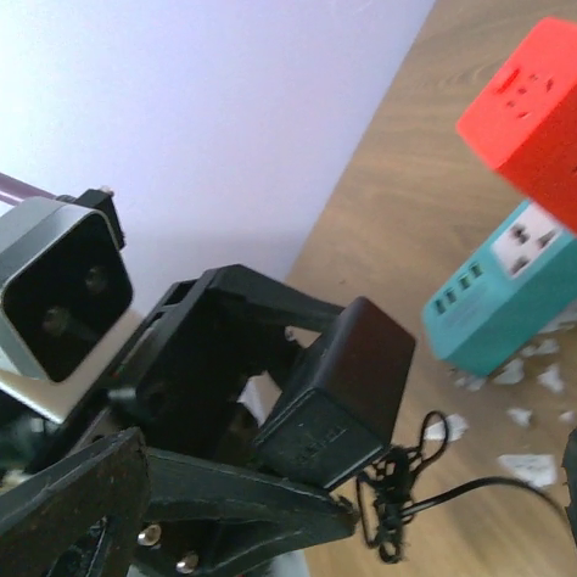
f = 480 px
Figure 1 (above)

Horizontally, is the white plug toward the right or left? right
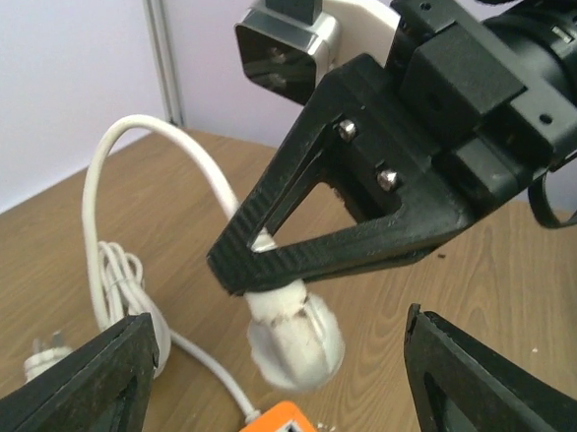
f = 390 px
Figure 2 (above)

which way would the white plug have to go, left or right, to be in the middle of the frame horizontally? right
